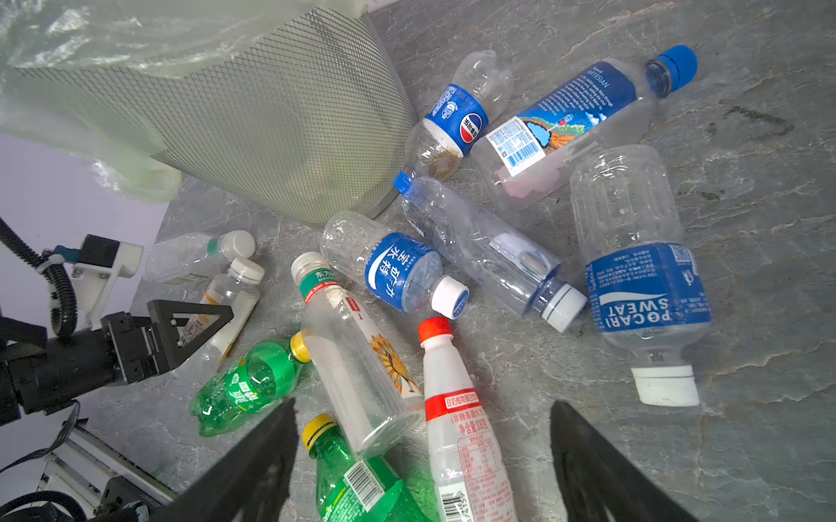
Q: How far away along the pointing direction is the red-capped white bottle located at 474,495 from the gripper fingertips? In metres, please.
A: Approx. 0.043 metres
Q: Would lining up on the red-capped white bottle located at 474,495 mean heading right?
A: Yep
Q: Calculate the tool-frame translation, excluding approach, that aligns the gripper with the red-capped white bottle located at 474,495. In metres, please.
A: 0.036 metres to the right, 0.135 metres down
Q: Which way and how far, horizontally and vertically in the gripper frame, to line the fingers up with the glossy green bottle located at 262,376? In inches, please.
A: 6.4 inches to the left, 6.1 inches down
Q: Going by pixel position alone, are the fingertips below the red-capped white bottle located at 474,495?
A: Nope
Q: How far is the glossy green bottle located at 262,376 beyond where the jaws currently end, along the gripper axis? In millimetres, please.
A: Approx. 155 millimetres
